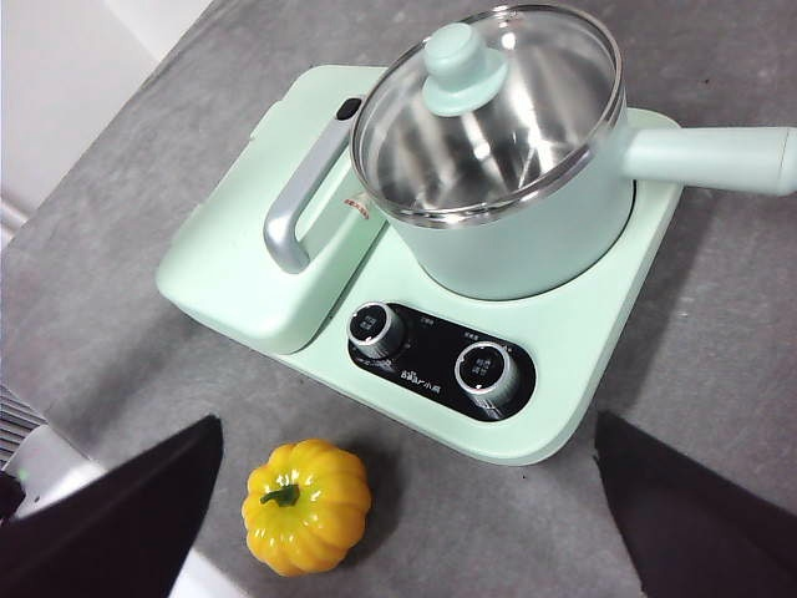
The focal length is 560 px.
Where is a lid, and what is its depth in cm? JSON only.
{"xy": [493, 111], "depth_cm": 30.1}
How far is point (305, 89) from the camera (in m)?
0.504
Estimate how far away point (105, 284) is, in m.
0.640
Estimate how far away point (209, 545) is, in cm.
41.6
